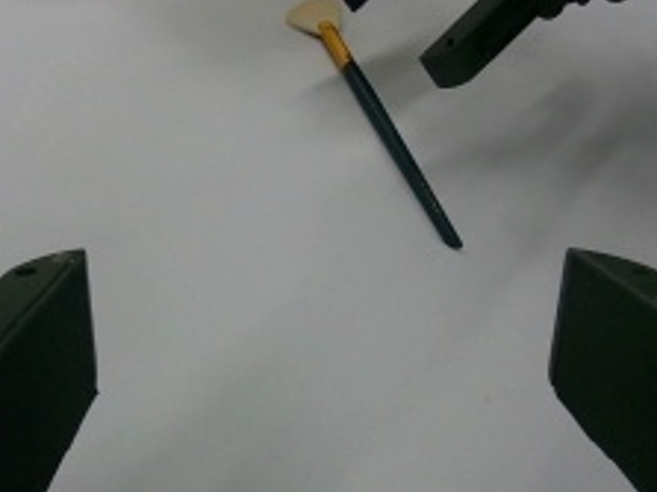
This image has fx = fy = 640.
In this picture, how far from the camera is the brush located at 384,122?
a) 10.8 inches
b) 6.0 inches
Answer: a)
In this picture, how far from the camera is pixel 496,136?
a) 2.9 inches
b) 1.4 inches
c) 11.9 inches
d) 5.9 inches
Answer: c)
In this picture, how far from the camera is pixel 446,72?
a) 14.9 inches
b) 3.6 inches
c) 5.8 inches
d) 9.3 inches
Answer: d)
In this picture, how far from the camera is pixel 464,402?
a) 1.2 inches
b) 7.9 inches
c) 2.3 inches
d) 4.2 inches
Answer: b)
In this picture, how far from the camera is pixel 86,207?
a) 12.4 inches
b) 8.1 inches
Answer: b)
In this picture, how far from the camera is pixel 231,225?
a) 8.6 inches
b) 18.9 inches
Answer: a)
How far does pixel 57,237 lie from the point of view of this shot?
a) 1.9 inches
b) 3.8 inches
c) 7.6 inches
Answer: c)
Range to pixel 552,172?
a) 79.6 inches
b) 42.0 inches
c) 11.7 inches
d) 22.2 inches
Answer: c)
